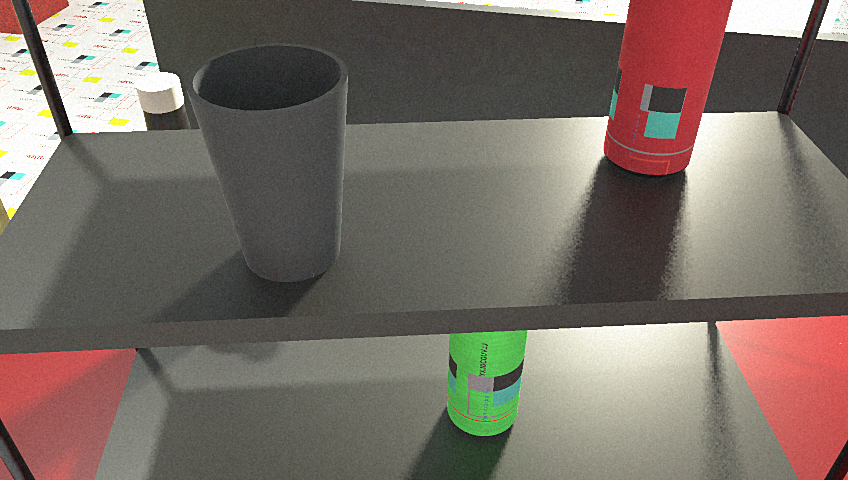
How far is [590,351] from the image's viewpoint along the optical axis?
0.60 metres

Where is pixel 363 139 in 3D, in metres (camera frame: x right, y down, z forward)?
(-0.040, -0.066, 0.475)

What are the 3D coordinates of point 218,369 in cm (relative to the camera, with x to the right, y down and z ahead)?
(-16.6, 10.4, 58.3)

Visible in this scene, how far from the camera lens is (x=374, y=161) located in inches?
17.85

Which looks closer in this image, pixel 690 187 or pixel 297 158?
pixel 297 158

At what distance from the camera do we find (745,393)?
56.4 centimetres

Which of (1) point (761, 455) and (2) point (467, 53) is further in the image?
(2) point (467, 53)

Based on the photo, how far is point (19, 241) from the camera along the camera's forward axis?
39.0 centimetres

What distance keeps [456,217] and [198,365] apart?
0.960ft

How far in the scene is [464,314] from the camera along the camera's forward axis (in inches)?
13.83

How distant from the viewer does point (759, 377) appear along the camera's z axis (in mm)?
599

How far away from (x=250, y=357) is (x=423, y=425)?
0.16 m

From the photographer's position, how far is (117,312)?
347 millimetres

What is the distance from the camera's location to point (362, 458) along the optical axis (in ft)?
1.70

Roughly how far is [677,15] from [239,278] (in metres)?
0.26

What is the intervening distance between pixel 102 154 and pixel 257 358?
21.3 centimetres

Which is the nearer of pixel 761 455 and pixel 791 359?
pixel 761 455
